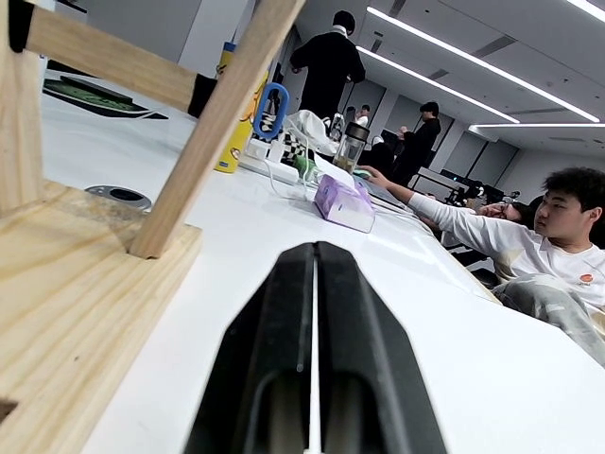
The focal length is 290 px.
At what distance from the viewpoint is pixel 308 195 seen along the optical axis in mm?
662

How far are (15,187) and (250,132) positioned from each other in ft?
1.407

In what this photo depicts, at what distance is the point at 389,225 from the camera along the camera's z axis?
0.694 meters

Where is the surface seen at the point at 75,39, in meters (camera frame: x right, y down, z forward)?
(-0.132, -0.113, 0.160)

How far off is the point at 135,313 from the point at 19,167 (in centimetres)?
12.2

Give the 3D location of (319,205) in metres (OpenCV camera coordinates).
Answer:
(0.023, -0.068, 0.572)

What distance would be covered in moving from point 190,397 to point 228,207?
28.6 cm

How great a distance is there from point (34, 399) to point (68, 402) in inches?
0.40

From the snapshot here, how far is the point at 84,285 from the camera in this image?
14.6cm

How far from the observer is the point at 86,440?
0.107 meters

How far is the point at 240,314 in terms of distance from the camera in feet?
0.247

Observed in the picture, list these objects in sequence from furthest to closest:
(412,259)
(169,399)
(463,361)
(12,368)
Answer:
(412,259) > (463,361) > (169,399) > (12,368)

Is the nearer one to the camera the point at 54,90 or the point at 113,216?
the point at 113,216

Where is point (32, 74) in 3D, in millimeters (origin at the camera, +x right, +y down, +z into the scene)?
(-164, -98, 167)

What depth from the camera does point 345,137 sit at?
0.777m

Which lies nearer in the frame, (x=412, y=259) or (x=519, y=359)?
(x=519, y=359)

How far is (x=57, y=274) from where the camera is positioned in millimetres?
145

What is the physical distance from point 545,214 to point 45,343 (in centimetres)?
126.8

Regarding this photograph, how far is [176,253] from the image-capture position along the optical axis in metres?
0.201

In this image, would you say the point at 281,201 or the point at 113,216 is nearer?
the point at 113,216

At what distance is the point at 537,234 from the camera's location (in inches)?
40.94

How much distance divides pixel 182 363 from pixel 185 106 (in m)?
0.151

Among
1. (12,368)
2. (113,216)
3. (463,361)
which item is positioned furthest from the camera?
(463,361)
